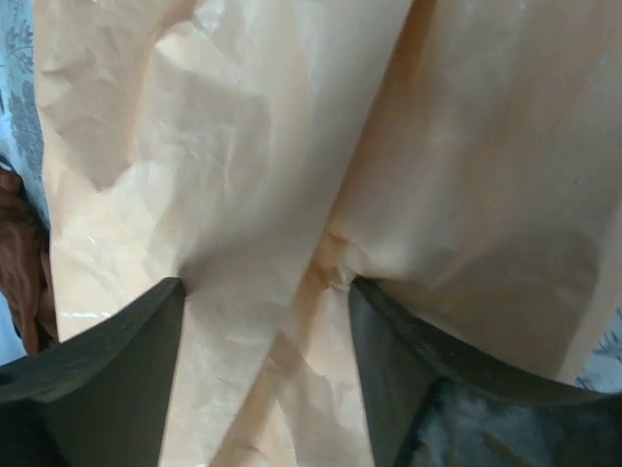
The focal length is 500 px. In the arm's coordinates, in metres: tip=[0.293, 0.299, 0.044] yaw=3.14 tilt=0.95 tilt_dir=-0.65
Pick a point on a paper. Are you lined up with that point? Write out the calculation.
Paper: at (568, 66)
Spot straight below the gripper: (266, 287)
Gap right in the picture ~ 0.063 m
Gap up in the picture ~ 0.064 m
Picture right, in the arm's axes = (cos(yaw), sin(yaw)) = (cos(3.14), sin(3.14)) = (-1.000, 0.002)
Picture up, in the arm's axes = (-sin(yaw), cos(yaw)) = (-0.002, -1.000)
Move = gap right * picture right + gap up * picture up = 0.063 * (-1.000, 0.002) + 0.064 * (-0.002, -1.000) = (-0.063, -0.064) m
Target = tip + move = (0.293, 0.299) + (-0.063, -0.064) = (0.230, 0.235) m
Distance to move = sqrt((-0.063)**2 + (-0.064)**2) = 0.090 m
Lined up (within 0.02 m)? 0.090 >= 0.02, so no
